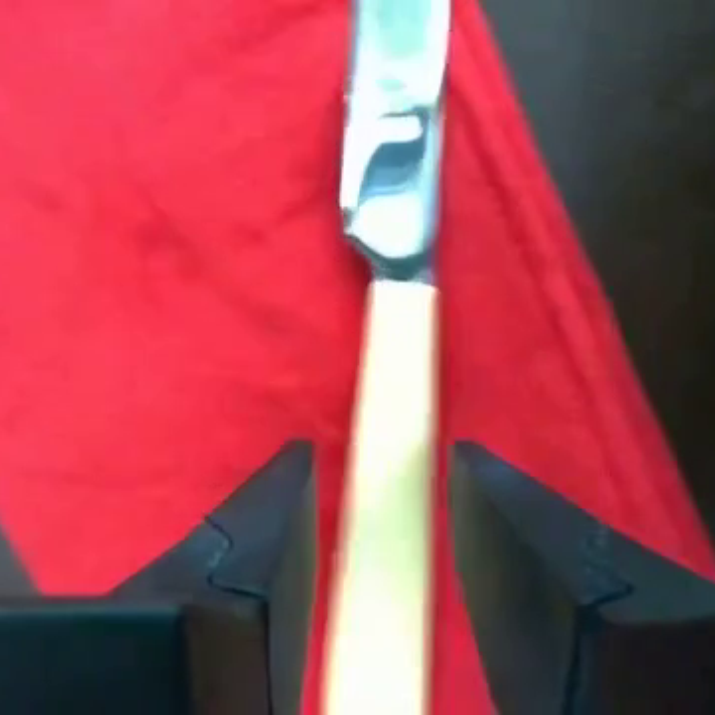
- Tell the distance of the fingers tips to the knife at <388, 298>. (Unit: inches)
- roughly 1.2 in
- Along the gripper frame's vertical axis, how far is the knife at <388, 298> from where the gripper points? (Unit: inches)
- 1.1 in up
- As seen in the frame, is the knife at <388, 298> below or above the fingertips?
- above
